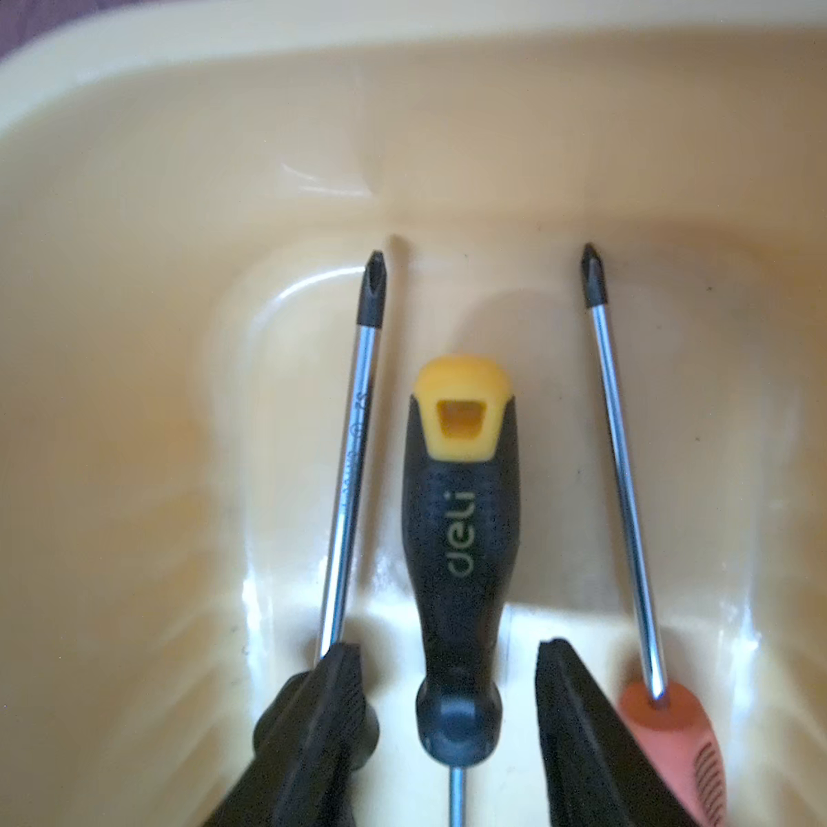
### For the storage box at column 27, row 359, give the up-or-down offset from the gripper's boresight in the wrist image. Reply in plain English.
6.2 centimeters up relative to the gripper axis.

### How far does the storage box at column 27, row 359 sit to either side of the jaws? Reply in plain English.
Around 6.6 centimeters left.

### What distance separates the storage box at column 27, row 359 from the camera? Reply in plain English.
The storage box at column 27, row 359 sits about 7.1 centimeters away.

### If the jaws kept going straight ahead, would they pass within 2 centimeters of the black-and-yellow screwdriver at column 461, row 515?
no

